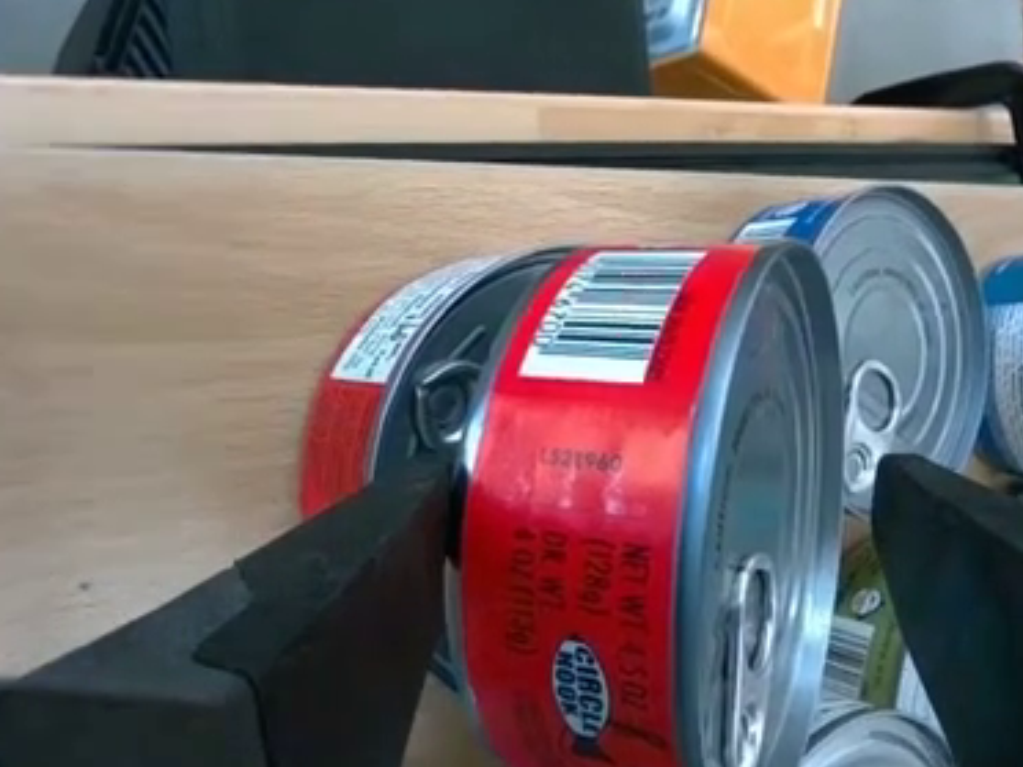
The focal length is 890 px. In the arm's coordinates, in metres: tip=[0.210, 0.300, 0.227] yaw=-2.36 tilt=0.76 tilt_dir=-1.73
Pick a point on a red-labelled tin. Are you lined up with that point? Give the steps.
Red-labelled tin: pixel (644, 518)
Where the gripper would land if it went straight down: (667, 490)
Gap right in the picture ≈ -0.011 m
Gap up in the picture ≈ -0.001 m
Picture right, in the arm's axes = (cos(yaw), sin(yaw)) = (cos(-2.36), sin(-2.36)) = (-0.710, -0.704)
Picture up, in the arm's axes = (-sin(yaw), cos(yaw)) = (0.704, -0.710)
Move = gap right × picture right + gap up × picture up = -0.011 × (-0.710, -0.704) + (-0.001) × (0.704, -0.710) = (0.007, 0.008) m
Goal = tip + move = (0.210, 0.300) + (0.007, 0.008) = (0.217, 0.308) m
Distance to move = √(0.007² + 0.008²) = 0.011 m
Lined up (within 0.02 m)? 0.011 < 0.02, so yes
